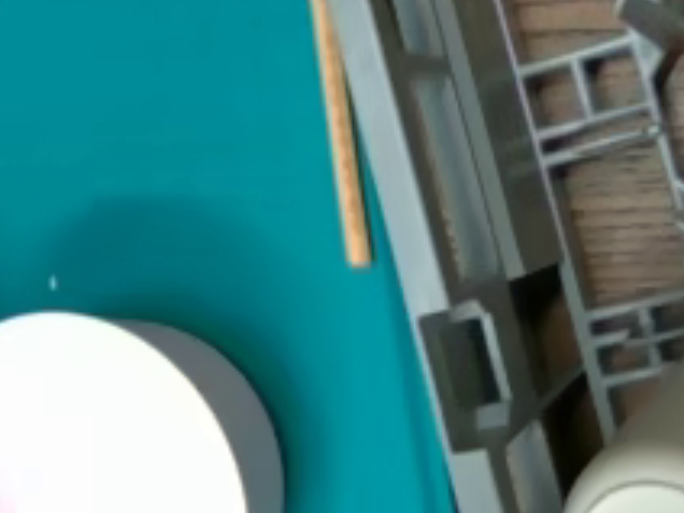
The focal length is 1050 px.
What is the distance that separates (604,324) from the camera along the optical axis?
291mm

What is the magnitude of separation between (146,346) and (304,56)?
0.101 metres

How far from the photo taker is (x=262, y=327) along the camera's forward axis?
0.350 m

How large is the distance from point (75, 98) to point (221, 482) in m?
0.138

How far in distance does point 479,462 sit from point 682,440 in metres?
0.044

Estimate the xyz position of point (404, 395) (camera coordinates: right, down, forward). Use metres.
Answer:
(0.021, 0.043, 0.331)

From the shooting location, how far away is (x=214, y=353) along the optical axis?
13.88 inches

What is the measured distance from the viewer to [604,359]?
29.0 centimetres

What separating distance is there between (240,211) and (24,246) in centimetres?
8.6

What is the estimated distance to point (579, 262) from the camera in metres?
0.298

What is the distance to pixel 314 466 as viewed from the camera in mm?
347

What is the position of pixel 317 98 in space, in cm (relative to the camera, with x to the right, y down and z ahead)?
(-0.7, -5.0, 33.3)

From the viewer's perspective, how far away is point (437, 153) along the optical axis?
233mm

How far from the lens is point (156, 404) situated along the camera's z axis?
34.5cm

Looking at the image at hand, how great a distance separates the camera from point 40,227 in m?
0.382

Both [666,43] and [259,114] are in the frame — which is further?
[259,114]

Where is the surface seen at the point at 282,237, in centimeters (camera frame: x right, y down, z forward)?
(-1.8, -0.7, 34.4)

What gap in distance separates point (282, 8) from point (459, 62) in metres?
0.102

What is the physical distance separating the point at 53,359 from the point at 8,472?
0.045 meters
